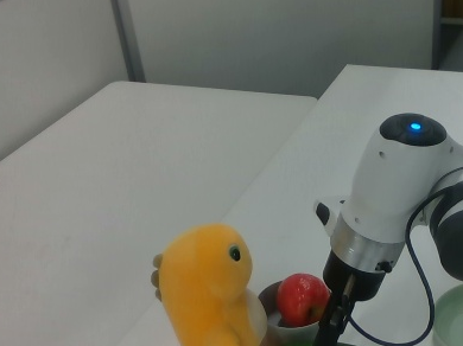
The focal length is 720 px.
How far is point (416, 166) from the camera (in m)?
0.763
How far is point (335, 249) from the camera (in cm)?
86.0
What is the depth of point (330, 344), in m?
0.894
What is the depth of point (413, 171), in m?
0.766
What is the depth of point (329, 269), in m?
0.887
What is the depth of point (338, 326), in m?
0.878
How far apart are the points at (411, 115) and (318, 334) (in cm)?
28.6
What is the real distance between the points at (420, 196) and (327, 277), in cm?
17.0
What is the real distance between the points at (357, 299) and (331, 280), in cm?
4.0
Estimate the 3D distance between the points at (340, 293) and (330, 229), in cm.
8.0
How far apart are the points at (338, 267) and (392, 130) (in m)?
0.184
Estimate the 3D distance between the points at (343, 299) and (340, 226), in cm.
9.6
